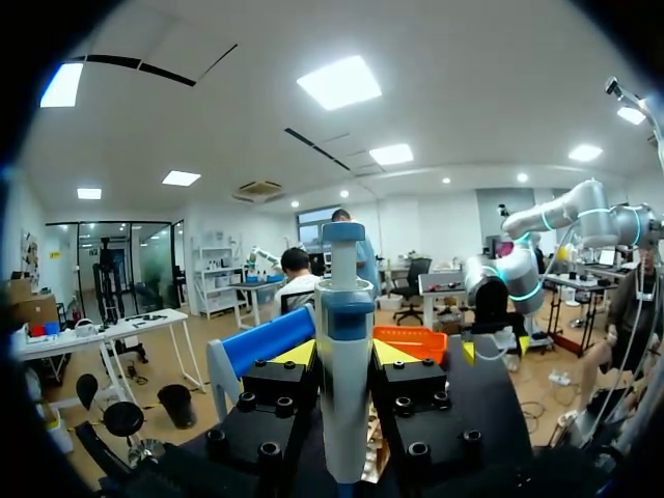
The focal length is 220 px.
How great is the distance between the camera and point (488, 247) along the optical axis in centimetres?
454.2

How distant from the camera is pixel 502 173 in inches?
133.21

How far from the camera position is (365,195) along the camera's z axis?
5.27 metres

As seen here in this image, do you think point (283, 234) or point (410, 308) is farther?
point (283, 234)

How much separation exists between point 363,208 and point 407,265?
6.625 ft

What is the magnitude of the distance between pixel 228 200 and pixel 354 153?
10.854 feet

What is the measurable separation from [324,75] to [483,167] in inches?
132.84

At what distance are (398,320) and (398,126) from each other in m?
2.78

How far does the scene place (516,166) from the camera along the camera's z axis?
115.31 inches

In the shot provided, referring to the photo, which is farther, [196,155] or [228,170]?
[228,170]

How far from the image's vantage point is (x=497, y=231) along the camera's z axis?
175.22 inches

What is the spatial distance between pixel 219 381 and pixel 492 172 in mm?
4897

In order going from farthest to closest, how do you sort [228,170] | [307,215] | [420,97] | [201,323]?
1. [307,215]
2. [201,323]
3. [228,170]
4. [420,97]

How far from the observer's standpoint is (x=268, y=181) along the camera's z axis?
3843 millimetres

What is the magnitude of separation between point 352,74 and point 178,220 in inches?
198.34

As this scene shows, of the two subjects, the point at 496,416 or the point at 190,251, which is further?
the point at 190,251

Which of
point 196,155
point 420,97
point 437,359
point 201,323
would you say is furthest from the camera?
point 201,323

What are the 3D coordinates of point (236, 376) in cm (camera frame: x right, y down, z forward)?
(-17.4, 18.9, 29.2)

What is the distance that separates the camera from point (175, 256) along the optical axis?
4663 mm

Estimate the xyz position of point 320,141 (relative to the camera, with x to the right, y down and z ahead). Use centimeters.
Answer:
(-30.8, -158.4, 264.1)

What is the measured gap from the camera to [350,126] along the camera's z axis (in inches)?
90.63

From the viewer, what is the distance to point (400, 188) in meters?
4.74

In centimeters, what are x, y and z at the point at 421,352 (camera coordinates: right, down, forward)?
(25.7, 30.2, 64.5)
